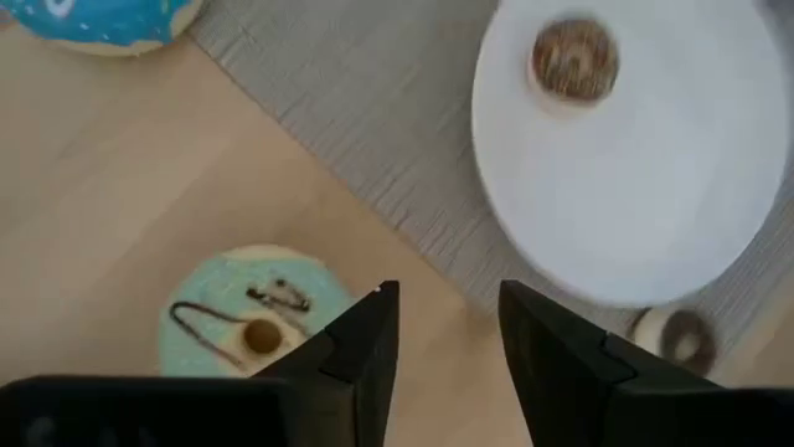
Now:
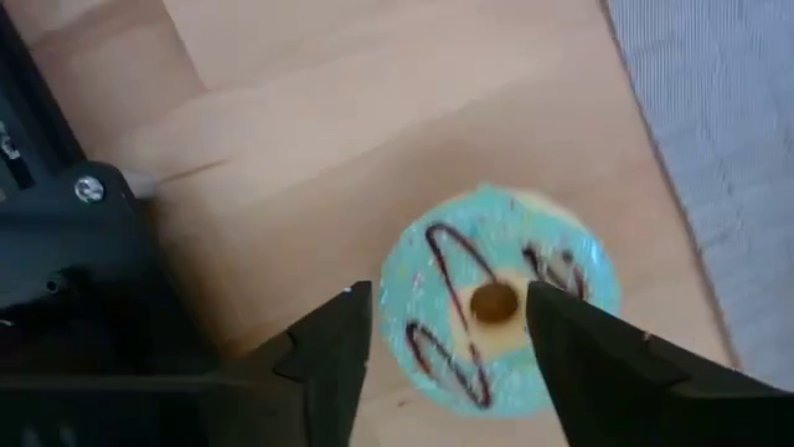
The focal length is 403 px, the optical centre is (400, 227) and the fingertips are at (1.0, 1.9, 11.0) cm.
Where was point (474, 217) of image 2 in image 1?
[200, 286]
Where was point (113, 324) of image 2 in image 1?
out of view
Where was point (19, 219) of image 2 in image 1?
out of view
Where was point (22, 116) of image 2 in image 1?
out of view
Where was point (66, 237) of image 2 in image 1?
out of view
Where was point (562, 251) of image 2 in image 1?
[275, 280]
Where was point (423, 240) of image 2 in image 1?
[170, 320]
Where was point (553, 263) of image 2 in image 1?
[272, 292]
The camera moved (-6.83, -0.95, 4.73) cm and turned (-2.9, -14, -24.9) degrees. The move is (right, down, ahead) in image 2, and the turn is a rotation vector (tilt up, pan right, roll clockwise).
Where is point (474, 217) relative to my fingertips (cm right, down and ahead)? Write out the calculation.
Same point in image 1: (200, 286)
Lens distortion: small
With the camera's turn undone = (200, 286) rotated by (2.9, 14, 24.9) degrees = (308, 200)
Shift in x = 308 - 474 = -166 px
Pixels from centre = 308 - 400 = -92 px
Depth = (focal length × move right - pixels from centre × move ahead) / shift = (403 × (-6.83) - (-92) × 4.73) / (-166) = (-2752.49 - (-435.16)) / (-166) = -2317.33 / (-166) = 14.0 cm
Right of the camera = (x - centre x) × depth / focal length = (474 - 400) × 14.0 / 403 = 2.6 cm
Down from the camera = (y - centre y) × depth / focal length = (217 - 227) × 14.0 / 403 = -0.3 cm
From the fingertips = (right, down, depth) - fingertips = (2.6, -0.3, 14.0) - (1.0, 1.9, 11.0) = (1.6, -2.2, 3.0) cm
Between the fingers? no
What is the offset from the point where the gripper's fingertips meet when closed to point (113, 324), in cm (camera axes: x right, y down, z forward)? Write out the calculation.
Same point in image 1: out of view, so can't triangulate
Estimated depth ≈ 14.8 cm
Right of the camera ≈ -10.7 cm
Down from the camera ≈ 3.6 cm
From the fingertips = (right, down, depth) - fingertips = (-10.7, 3.6, 14.8) - (1.0, 1.9, 11.0) = (-11.7, 1.7, 3.8) cm
Between the fingers? no
